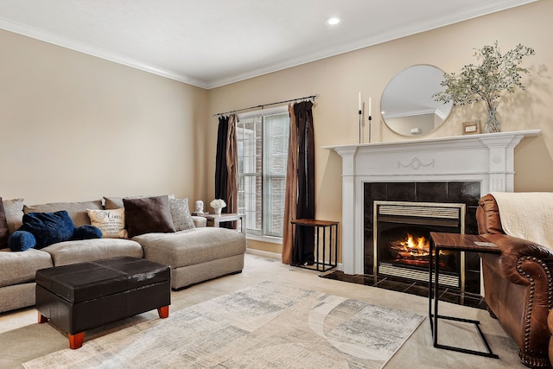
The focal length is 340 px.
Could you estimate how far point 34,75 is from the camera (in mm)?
3814

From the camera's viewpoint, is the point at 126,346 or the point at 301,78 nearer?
the point at 126,346

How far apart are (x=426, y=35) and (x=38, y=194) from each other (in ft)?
15.2

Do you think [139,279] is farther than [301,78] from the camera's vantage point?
No

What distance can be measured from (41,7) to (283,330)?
12.3ft

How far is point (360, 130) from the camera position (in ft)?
13.3

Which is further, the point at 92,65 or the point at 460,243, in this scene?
the point at 92,65

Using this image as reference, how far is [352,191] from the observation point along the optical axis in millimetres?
4031

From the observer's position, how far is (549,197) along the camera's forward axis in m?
2.61

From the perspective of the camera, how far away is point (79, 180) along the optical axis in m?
4.19

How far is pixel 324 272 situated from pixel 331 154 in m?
1.47

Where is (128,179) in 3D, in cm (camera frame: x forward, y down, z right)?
(469, -7, -204)

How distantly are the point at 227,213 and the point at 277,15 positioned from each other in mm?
2905

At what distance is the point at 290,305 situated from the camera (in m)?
2.99

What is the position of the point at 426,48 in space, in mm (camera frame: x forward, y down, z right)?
(3639, -1453, 1606)

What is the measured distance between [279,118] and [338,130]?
41.6 inches

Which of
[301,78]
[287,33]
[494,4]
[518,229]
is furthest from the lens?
[301,78]

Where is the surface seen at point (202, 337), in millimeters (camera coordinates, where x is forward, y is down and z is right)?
(2371, 1068, -516)

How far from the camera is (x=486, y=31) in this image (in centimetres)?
330

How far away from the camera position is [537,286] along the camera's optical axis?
1.90 metres

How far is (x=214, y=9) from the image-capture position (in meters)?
3.35

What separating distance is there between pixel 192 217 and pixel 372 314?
9.05 feet

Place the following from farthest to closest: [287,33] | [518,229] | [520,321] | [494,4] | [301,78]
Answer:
[301,78] → [287,33] → [494,4] → [518,229] → [520,321]
